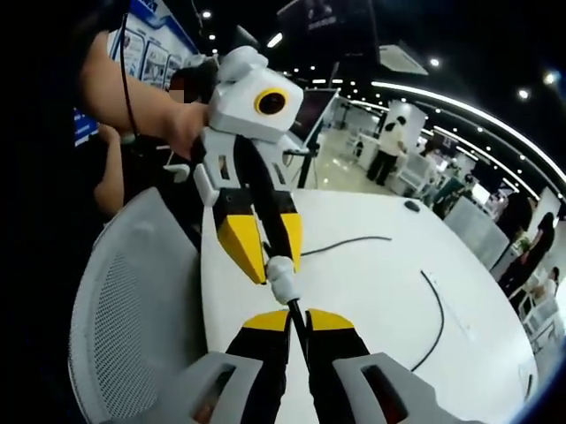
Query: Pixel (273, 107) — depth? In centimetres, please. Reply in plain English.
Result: The camera's distance to pixel (273, 107) comes out to 13.3 cm.
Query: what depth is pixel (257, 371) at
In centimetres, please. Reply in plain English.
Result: The picture puts pixel (257, 371) at a depth of 4.5 cm.
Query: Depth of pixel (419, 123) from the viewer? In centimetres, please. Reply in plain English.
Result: Pixel (419, 123) is at a depth of 433.2 cm.
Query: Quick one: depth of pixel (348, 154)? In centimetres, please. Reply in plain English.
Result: Looking through the camera, pixel (348, 154) is about 449.6 cm away.
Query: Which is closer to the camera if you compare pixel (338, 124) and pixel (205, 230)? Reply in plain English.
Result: Weighing pixel (338, 124) against pixel (205, 230) for camera distance, the nearer is pixel (205, 230).
